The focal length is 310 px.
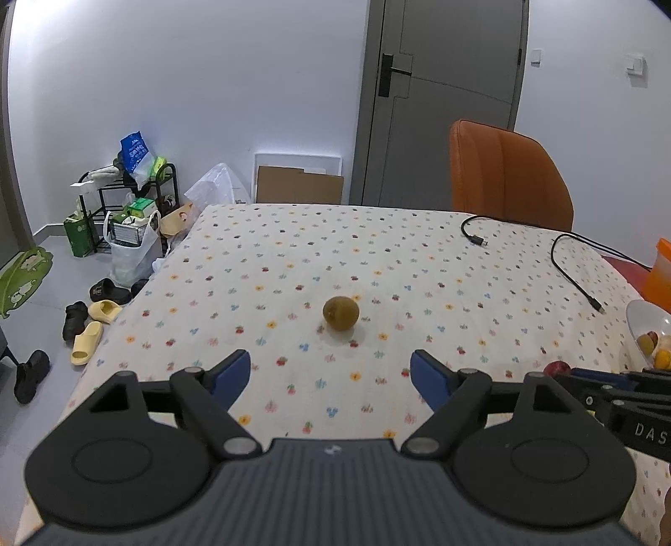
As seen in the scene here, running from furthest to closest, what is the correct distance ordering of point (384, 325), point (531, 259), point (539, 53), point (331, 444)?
point (539, 53) > point (531, 259) > point (384, 325) > point (331, 444)

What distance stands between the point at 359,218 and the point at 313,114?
1247 millimetres

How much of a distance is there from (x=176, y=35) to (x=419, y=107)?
135.1 centimetres

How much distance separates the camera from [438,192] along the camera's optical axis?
163.3 centimetres

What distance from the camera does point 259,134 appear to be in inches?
57.35

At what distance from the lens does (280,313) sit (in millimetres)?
255

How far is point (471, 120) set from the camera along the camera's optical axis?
1398 millimetres

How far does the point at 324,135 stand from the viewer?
147.6 centimetres

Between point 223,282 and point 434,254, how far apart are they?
24.0 centimetres

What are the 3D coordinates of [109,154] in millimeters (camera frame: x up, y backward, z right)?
(761, -1425, -1355)

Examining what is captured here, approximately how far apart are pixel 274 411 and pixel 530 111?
1789 mm

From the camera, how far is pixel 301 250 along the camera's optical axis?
1.122 ft

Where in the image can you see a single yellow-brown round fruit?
[341, 313]

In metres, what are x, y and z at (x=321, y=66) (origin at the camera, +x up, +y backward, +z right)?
(1.044, -1.272, -0.050)

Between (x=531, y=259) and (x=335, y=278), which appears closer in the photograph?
(x=335, y=278)

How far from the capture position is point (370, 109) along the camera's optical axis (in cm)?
139.4

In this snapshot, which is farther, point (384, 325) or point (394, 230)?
point (394, 230)

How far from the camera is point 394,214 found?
44.4 centimetres
